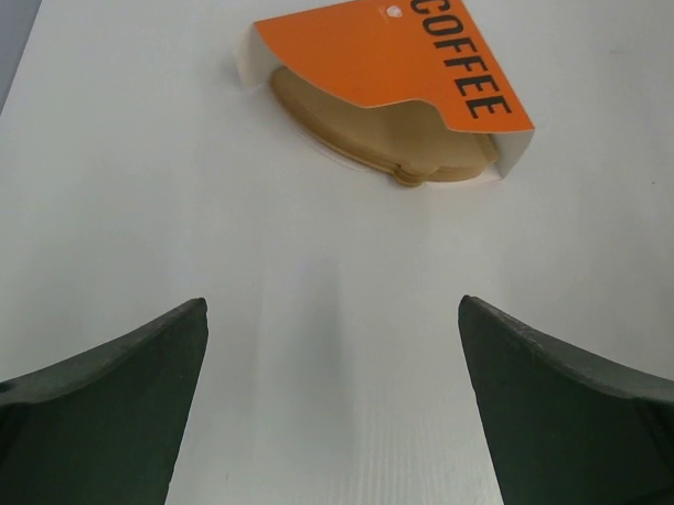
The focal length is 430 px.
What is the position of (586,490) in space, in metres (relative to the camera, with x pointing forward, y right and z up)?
(0.075, 0.044, -0.042)

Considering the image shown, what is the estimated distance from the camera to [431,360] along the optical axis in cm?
23.5

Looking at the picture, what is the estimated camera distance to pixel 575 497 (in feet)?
0.26

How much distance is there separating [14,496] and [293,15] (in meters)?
0.26

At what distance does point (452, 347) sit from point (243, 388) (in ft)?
0.38

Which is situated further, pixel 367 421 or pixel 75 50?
pixel 75 50

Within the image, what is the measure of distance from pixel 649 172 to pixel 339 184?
20.5 cm

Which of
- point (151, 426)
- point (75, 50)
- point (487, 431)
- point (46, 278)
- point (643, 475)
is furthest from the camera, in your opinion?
point (75, 50)

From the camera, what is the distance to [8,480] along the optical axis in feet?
0.20

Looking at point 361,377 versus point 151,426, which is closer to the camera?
point 151,426

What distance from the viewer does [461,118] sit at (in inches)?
8.91

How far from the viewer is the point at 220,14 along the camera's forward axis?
1.103 ft

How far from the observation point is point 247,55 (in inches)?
11.50

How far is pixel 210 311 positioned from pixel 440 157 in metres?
0.16

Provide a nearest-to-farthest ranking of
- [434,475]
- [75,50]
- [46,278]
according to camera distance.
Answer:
[434,475], [46,278], [75,50]

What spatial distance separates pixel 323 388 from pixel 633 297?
0.615 ft

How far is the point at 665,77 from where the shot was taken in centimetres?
31.2

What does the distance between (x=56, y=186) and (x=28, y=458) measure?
26.2cm

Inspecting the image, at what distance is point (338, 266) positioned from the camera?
0.26 m

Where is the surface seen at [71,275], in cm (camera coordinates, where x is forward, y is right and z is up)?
(25.3, -15.7, -1.3)

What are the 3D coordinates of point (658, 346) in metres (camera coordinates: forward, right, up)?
(0.238, 0.180, -0.053)

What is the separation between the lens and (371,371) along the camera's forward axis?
233 millimetres

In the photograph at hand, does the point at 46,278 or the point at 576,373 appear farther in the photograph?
the point at 46,278
